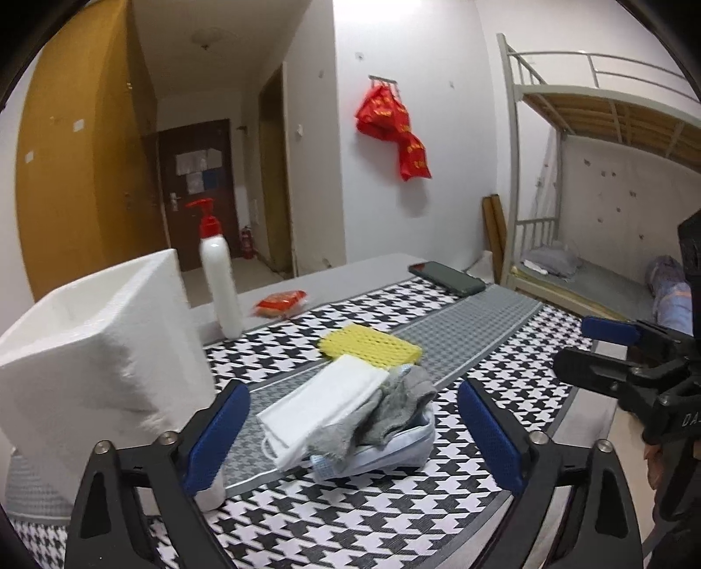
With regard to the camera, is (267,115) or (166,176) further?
(166,176)

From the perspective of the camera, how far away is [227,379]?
0.934 ft

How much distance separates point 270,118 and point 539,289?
271.6 cm

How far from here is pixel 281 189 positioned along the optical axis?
252.6cm

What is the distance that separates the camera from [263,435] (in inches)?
8.50

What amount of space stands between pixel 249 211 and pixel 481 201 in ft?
9.40

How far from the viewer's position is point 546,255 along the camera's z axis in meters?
1.31

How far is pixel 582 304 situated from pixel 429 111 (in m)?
1.48

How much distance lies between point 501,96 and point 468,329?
100.92 inches

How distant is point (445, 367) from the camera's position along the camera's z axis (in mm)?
288

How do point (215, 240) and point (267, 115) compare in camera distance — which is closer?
point (215, 240)

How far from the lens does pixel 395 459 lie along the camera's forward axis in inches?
6.48

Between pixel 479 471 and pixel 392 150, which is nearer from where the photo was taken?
pixel 479 471

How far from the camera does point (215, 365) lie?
308 mm

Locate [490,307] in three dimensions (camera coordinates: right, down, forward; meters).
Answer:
(0.228, 0.005, 0.406)

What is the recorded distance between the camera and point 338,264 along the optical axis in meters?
1.60

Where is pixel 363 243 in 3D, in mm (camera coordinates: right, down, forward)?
(64, -352, 1517)

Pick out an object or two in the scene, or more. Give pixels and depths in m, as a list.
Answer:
- houndstooth cloth [394, 517]: 0.144 m
